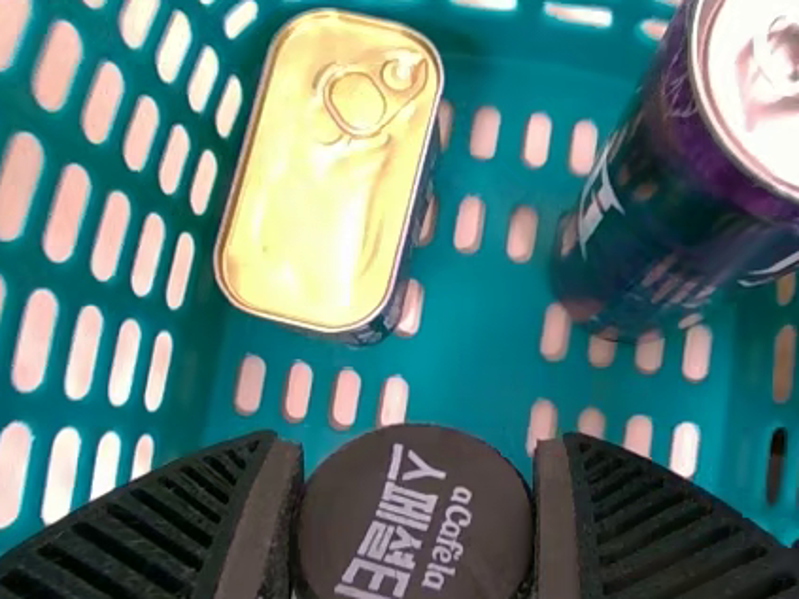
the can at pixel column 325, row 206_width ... 59 millimetres
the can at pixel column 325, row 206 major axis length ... 105 millimetres
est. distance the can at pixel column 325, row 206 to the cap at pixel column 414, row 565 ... 152 millimetres
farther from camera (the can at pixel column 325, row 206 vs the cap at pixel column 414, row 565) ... The can
